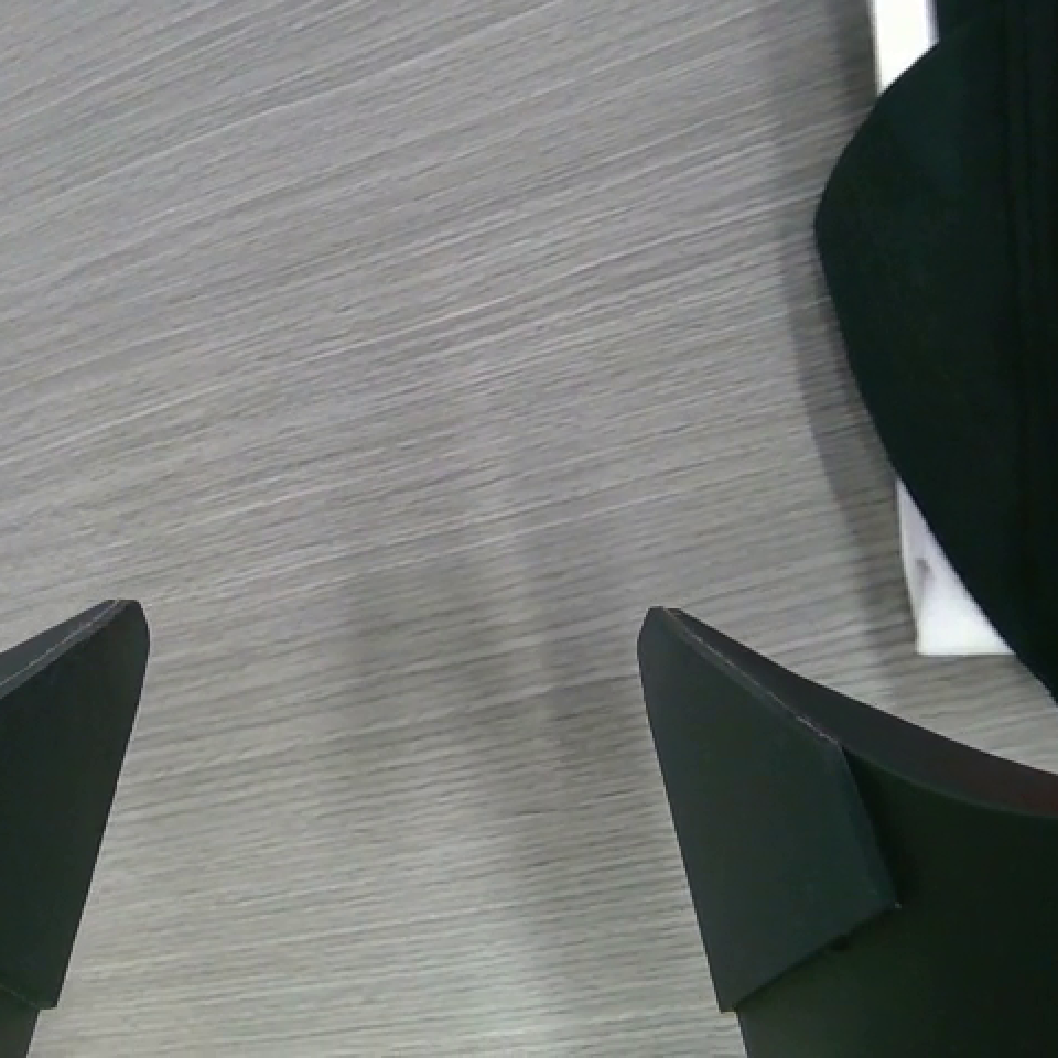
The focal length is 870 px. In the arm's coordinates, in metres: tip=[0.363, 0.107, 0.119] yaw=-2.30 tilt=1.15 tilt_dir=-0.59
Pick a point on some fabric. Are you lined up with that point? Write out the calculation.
Fabric: at (944, 219)
Going straight down, the gripper lands at: (502, 679)
Gap right in the image: about 0.110 m
Gap up in the image: about 0.092 m
Image right, in the arm's axes = (cos(yaw), sin(yaw)) = (cos(-2.30), sin(-2.30)) = (-0.666, -0.746)
Image up, in the arm's axes = (-sin(yaw), cos(yaw)) = (0.746, -0.666)
Move = gap right * image right + gap up * image up = 0.110 * (-0.666, -0.746) + 0.092 * (0.746, -0.666) = (-0.005, -0.143) m
New position = tip + move = (0.363, 0.107) + (-0.005, -0.143) = (0.358, -0.036) m
Distance to move = sqrt((-0.005)^2 + (-0.143)^2) = 0.143 m
Lined up (within 0.02 m)? 0.143 >= 0.02, so no
